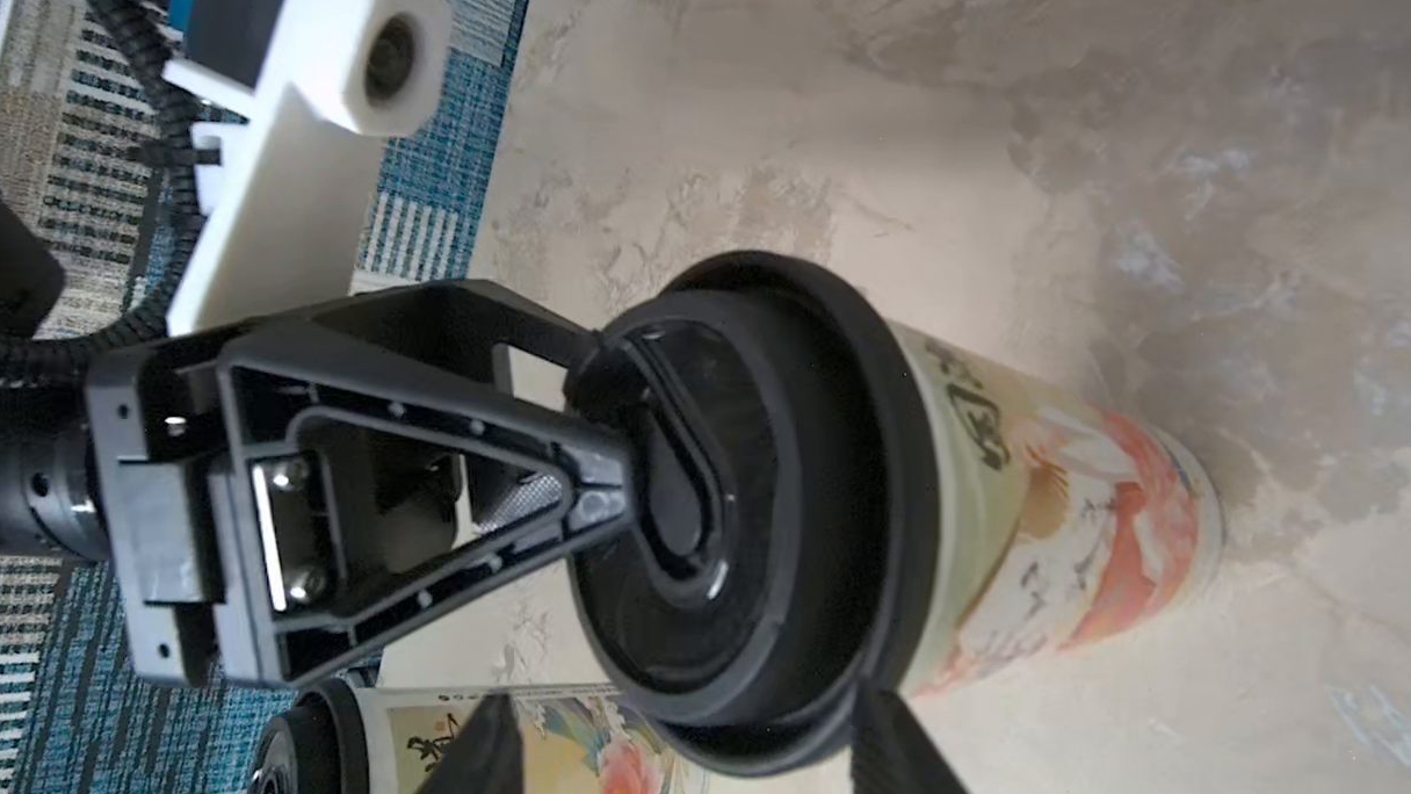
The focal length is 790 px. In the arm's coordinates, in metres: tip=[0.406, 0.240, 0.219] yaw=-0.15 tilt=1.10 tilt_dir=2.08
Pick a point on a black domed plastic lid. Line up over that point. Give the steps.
Black domed plastic lid: at (729, 610)
Going straight down, the gripper lands at: (1267, 658)
Error right in the image ≈ -0.022 m
Error up in the image ≈ 0.014 m
Image right, in the arm's axes = (cos(yaw), sin(yaw)) = (cos(-0.15), sin(-0.15)) = (0.989, -0.149)
Image up, in the arm's axes = (-sin(yaw), cos(yaw)) = (0.149, 0.989)
Move = error right × image right + error up × image up = -0.022 × (0.989, -0.149) + 0.014 × (0.149, 0.989) = (-0.020, 0.017) m
Target = tip + move = (0.406, 0.240) + (-0.020, 0.017) = (0.386, 0.257) m
Length of the move = √((-0.020)² + 0.017²) = 0.026 m
Lined up before the move (within 0.02 m)? 0.026 ≥ 0.02, so no
